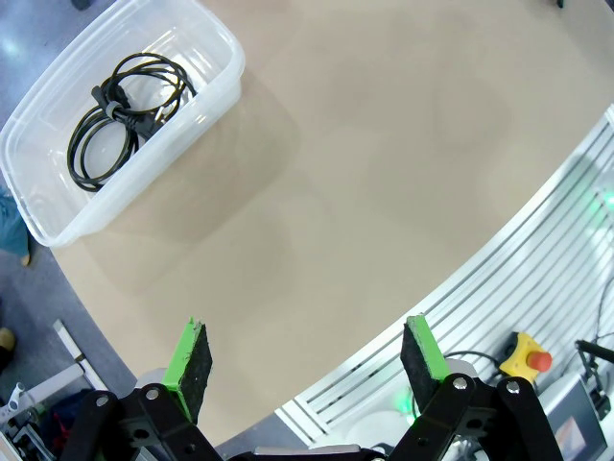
> which is deeper the surface at column 495, row 367 or the surface at column 512, row 125
surface at column 495, row 367
> Can you tell how far the surface at column 92, row 357 is from the camera? (in centimetres)
131
> At what distance from the camera does the surface at column 135, row 246 appear? (in centimetres)
44
> What is the distance between the camera and the surface at column 77, row 113? (in centimetres)
42
> Depth estimate for the surface at column 304, row 57, please. (in centimetres)
44
